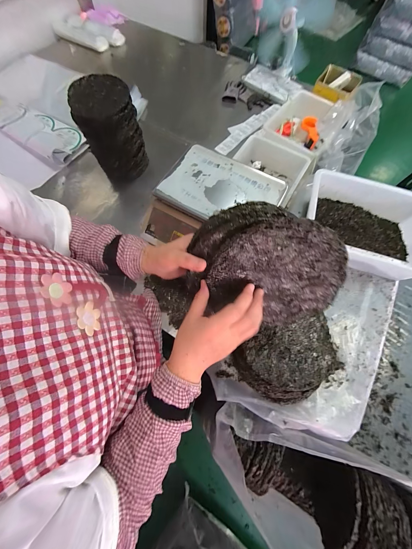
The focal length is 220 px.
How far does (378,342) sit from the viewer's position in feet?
1.933

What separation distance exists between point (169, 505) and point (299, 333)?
1.173m

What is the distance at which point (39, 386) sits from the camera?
19.9cm

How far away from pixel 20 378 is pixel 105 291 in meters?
0.145

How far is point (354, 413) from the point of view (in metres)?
0.521

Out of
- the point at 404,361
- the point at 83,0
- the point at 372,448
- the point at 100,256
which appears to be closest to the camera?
the point at 100,256

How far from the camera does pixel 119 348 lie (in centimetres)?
30.8

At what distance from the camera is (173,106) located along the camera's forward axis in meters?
1.158

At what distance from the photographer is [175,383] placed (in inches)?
11.74

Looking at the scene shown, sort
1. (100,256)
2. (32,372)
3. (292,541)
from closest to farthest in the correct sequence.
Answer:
1. (32,372)
2. (100,256)
3. (292,541)

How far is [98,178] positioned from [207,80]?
92.6 cm

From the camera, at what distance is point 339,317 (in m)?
0.598

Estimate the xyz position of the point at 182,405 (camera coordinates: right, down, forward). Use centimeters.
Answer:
(-3.2, 17.8, 29.6)

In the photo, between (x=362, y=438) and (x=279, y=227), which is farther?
(x=362, y=438)

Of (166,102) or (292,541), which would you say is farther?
(166,102)

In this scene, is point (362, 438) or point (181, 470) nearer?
point (362, 438)

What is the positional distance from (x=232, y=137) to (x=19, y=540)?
1.262 metres

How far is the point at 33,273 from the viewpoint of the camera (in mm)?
231

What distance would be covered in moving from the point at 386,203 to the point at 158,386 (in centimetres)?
83.7

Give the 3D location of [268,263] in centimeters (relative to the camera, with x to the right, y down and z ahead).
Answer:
(8.7, -1.6, 30.2)

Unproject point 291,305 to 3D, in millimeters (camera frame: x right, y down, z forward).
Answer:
(140, 50, 354)

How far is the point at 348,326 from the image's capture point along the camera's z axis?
0.593m

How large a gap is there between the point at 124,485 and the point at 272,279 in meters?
0.335
